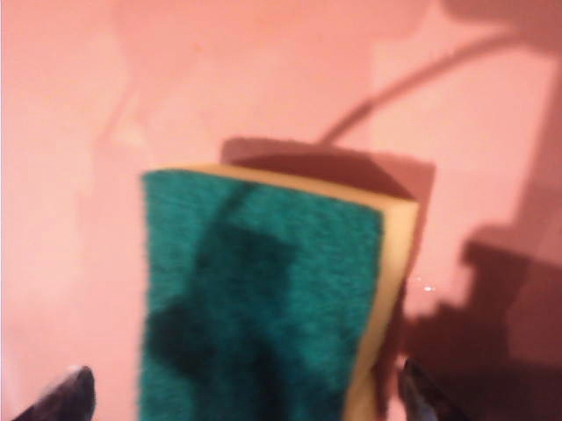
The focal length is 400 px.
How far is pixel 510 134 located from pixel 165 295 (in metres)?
0.099

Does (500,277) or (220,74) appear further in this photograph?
(220,74)

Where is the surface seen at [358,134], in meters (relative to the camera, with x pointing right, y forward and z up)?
(0.020, 0.109, 0.020)

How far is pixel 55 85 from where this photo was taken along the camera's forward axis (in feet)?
0.614

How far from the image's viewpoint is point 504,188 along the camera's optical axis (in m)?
0.091

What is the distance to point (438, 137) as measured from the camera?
9.8 centimetres

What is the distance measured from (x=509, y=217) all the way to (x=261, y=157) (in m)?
0.071

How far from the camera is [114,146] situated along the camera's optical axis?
167 millimetres

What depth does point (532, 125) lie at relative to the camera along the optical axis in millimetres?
88

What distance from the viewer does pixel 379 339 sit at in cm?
10.3

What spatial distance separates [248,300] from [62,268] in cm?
14.0

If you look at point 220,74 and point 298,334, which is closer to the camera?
point 298,334

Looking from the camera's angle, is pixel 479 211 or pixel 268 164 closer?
pixel 479 211

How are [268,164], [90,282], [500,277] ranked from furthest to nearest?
[90,282], [268,164], [500,277]

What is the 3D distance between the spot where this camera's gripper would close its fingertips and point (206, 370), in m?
0.021

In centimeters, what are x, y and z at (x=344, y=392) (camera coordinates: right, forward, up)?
(1.4, 9.3, -4.2)

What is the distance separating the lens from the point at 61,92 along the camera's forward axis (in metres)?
0.185

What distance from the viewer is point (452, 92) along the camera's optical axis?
3.77 inches

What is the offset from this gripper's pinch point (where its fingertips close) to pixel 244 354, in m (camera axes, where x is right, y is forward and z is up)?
(-0.002, 0.008, -0.001)

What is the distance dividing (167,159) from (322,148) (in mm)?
66

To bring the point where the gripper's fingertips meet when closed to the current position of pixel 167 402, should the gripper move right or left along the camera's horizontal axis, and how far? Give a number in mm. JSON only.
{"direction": "left", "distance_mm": 26}

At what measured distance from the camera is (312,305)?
3.68 inches

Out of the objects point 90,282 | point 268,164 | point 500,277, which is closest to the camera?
point 500,277

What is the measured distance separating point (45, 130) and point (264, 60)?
132 millimetres

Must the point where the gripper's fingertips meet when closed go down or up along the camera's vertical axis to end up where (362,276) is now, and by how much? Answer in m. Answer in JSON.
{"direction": "up", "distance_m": 0.022}

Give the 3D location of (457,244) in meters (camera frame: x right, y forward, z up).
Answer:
(0.042, 0.098, -0.009)
